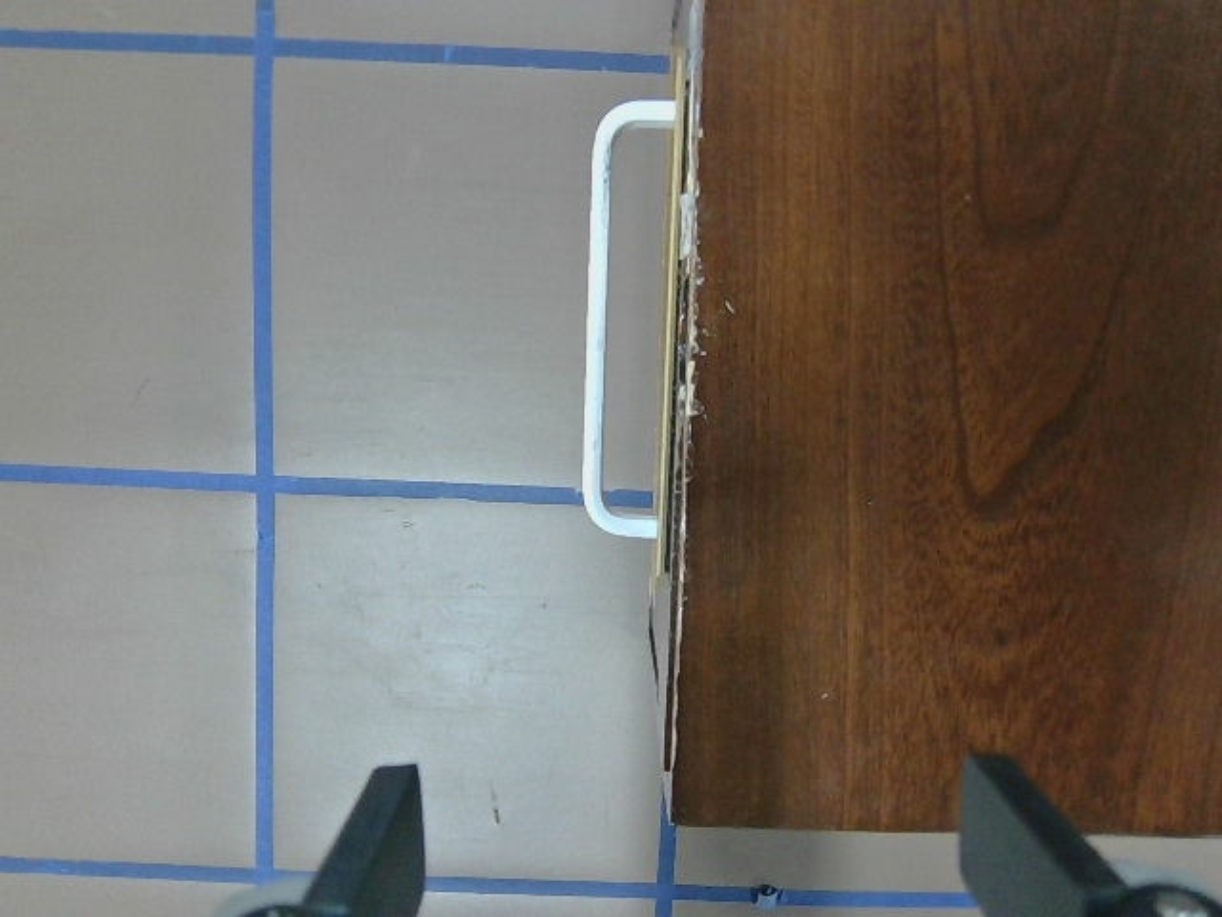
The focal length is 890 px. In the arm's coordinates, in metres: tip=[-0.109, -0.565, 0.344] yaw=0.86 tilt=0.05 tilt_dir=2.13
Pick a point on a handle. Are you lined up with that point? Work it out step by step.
Handle: pixel (646, 113)
Going straight down, the gripper lands at: (633, 522)
Error right in the image ≈ 0.004 m
Error up in the image ≈ 0.176 m
Image right, in the arm's axes = (cos(yaw), sin(yaw)) = (cos(0.86), sin(0.86)) = (0.652, 0.758)
Image up, in the arm's axes = (-sin(yaw), cos(yaw)) = (-0.758, 0.652)
Move = error right * image right + error up * image up = 0.004 * (0.652, 0.758) + 0.176 * (-0.758, 0.652) = (-0.131, 0.118) m
Target = tip + move = (-0.109, -0.565) + (-0.131, 0.118) = (-0.240, -0.447) m
Length of the move = sqrt((-0.131)^2 + 0.118^2) = 0.176 m
Lined up (within 0.02 m)? 0.176 >= 0.02, so no
